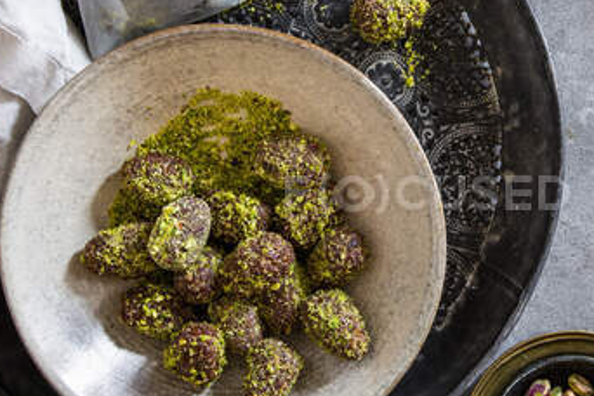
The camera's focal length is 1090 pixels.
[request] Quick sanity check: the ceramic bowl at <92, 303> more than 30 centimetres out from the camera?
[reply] Yep.
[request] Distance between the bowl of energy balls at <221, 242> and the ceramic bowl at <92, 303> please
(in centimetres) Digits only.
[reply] 6.4
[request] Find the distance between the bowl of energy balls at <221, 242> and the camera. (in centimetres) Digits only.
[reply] 51.7
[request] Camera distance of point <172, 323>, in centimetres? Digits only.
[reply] 49.7
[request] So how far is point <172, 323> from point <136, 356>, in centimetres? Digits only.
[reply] 2.7
